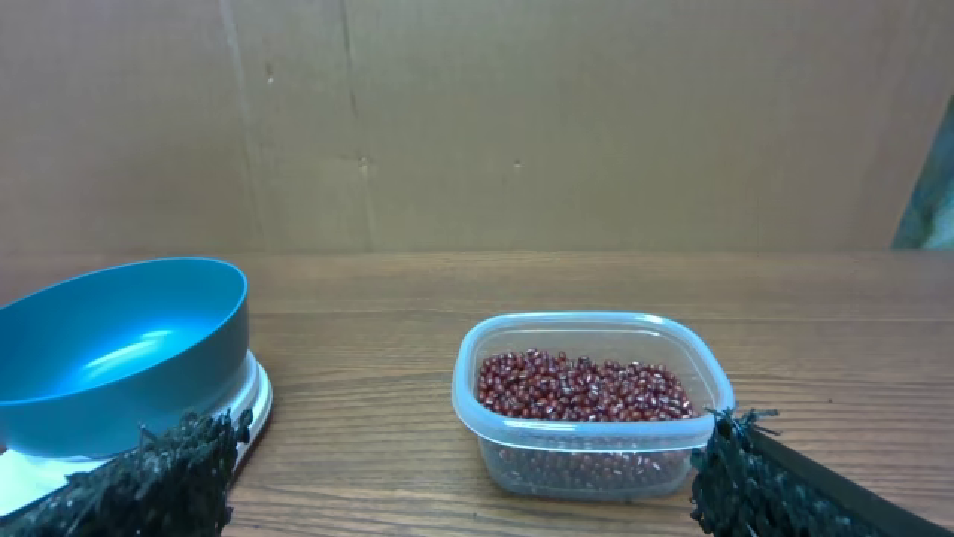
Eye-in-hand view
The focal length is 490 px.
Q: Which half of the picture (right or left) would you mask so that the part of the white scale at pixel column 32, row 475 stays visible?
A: right
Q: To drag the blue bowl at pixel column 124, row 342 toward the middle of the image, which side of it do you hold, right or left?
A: right
